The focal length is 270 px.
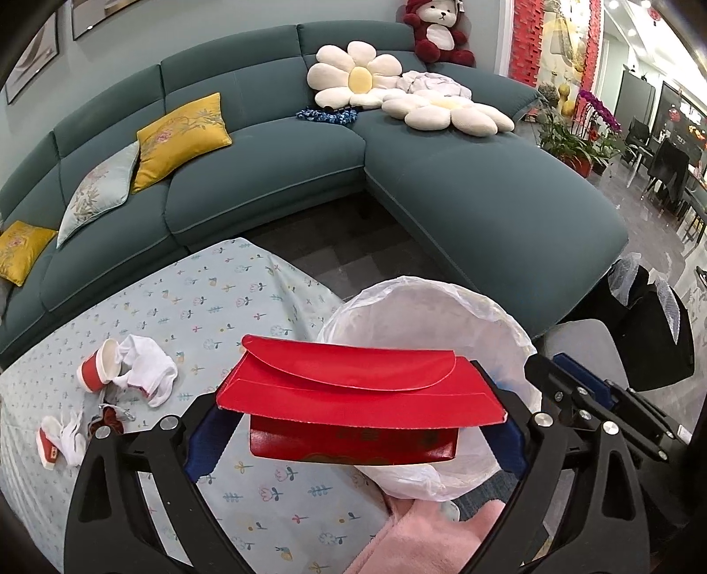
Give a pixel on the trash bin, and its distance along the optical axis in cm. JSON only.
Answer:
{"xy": [442, 309], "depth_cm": 35.6}

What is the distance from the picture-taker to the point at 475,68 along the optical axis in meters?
1.130

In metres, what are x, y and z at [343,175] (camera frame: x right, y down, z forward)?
(-0.036, -0.369, 0.848)

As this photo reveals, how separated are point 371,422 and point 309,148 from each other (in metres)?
0.878

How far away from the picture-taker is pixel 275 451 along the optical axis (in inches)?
3.56

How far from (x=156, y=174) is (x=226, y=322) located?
31.59 inches

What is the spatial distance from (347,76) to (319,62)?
162 millimetres

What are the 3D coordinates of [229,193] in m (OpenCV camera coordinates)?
(-0.374, -0.280, 0.717)

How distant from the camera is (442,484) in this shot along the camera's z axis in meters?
0.185

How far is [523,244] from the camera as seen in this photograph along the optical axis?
47.8 centimetres

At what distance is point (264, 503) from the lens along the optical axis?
19.9 cm

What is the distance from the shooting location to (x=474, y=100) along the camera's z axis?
1.018 meters

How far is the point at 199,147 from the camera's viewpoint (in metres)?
0.750

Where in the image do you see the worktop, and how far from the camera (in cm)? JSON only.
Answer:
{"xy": [199, 309], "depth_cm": 35.1}

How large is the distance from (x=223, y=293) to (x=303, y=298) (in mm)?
158

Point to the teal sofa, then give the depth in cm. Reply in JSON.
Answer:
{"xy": [265, 177], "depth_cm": 74.6}

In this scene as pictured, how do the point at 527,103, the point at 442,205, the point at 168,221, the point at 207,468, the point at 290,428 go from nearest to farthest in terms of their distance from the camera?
the point at 207,468, the point at 290,428, the point at 442,205, the point at 168,221, the point at 527,103

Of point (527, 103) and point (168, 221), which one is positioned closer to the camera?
point (168, 221)

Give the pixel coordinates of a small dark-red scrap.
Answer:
(111, 420)

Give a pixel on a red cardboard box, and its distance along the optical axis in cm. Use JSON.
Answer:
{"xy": [354, 398], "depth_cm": 7.9}

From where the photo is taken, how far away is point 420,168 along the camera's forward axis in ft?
2.169
